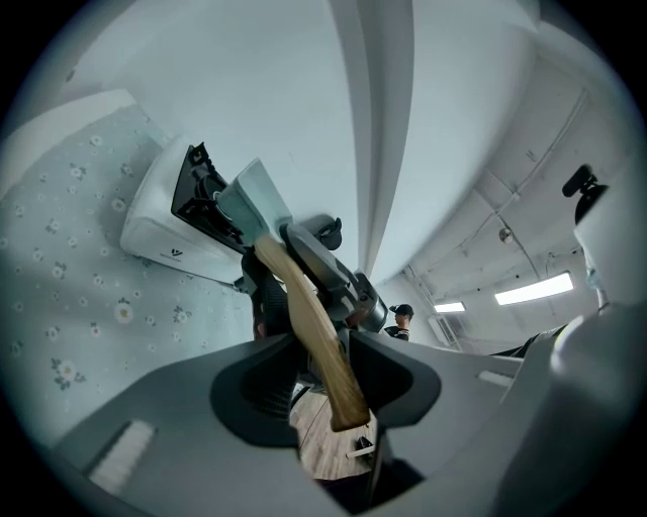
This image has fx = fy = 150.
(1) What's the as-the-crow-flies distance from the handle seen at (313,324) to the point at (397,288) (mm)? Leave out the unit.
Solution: 4732
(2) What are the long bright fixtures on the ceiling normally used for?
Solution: Lighting the room.
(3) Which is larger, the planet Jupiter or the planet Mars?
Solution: Jupiter is much larger than Mars.
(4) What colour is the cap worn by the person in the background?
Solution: The person's cap is black.
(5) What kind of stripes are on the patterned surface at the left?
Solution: No stripes, it has flowers.
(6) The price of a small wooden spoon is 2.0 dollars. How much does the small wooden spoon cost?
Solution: 2.0 dollars.
